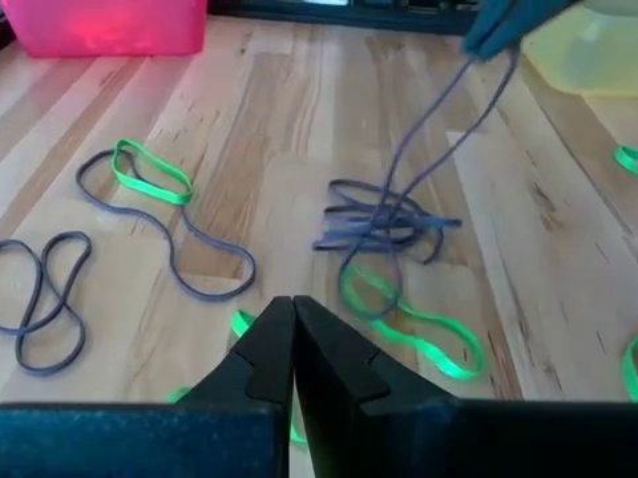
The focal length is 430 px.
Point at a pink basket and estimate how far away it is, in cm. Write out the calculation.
Pixel: (63, 27)
Opposite edges: (12, 28), (204, 28)
Apparent size = 204 − 12 = 192 px
True size ≈ 16.7 cm
Depth = focal length × true size ÷ apparent size = 430 × 16.7 ÷ 192 = 37.4 cm
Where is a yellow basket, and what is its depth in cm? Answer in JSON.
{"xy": [601, 52], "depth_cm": 34.9}
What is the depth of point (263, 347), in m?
0.07
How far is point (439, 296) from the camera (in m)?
0.22
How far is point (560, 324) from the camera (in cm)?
21.2
